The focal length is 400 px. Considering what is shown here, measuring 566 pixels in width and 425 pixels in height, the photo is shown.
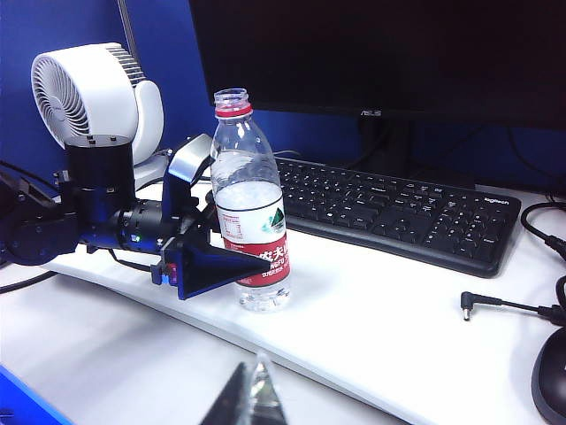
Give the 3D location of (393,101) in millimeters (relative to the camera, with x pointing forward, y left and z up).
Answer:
(536, -141, 146)

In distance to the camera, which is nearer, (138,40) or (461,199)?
(461,199)

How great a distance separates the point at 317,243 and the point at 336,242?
0.085 ft

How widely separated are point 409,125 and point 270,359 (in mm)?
388

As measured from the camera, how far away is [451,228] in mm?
494

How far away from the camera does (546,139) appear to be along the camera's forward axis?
58.9 cm

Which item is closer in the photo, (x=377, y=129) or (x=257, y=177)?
(x=257, y=177)

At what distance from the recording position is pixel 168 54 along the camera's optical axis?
0.919 meters

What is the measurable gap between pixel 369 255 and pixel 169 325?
25.7 cm

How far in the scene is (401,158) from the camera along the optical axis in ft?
2.036

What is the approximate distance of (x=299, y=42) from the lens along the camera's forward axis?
0.570m

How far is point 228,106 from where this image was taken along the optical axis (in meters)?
0.322

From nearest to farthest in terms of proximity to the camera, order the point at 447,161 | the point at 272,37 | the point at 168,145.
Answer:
the point at 272,37
the point at 447,161
the point at 168,145

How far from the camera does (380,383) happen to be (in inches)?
13.45

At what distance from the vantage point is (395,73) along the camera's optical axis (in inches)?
20.39

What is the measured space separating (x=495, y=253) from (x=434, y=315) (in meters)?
0.117

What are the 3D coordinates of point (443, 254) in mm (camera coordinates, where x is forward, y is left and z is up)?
(465, -179, -50)

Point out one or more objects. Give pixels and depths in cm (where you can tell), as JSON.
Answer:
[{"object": "cable plug", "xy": [469, 304]}, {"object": "bottle", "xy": [249, 204], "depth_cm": 35.1}, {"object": "white fan", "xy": [89, 93], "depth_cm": 70.5}]
